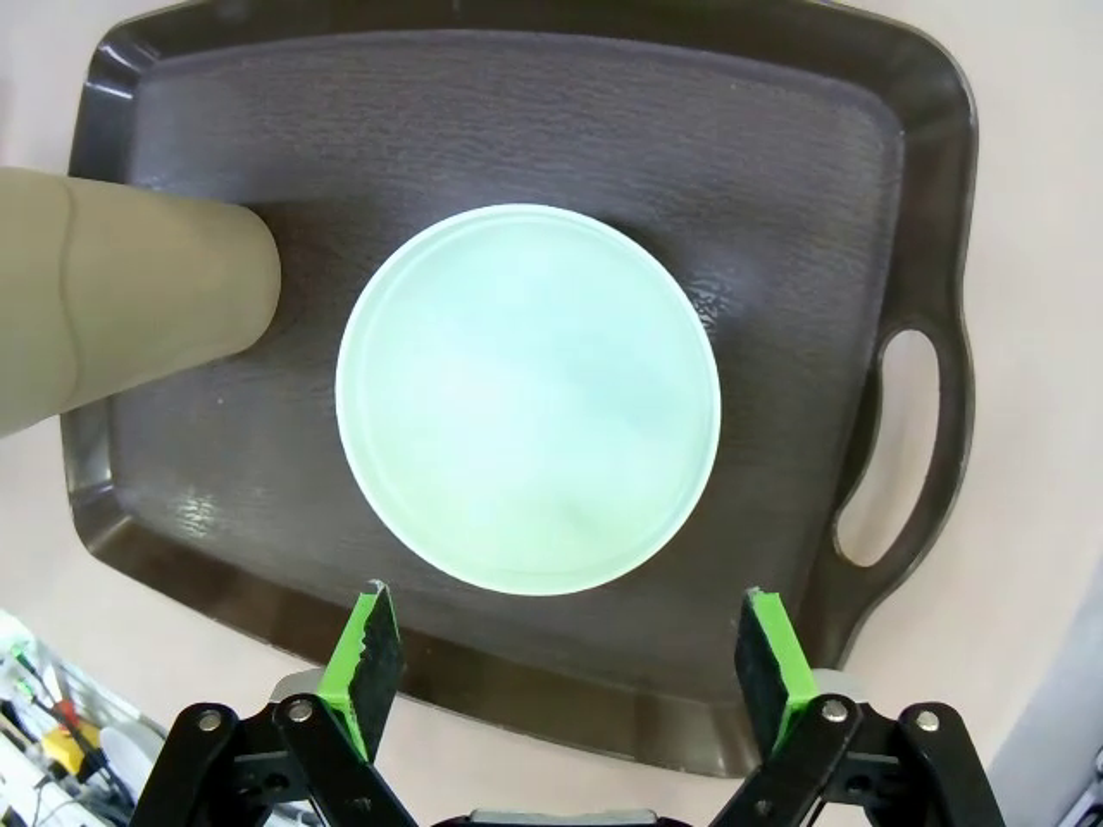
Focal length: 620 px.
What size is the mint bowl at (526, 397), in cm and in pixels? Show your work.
Actual size ≈ 11.5 cm
Opposite edges: (528, 204), (528, 595)
Size in pixels = 595 − 204 = 391 px
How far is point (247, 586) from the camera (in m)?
0.278
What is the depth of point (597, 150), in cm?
20.4
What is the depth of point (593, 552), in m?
0.189
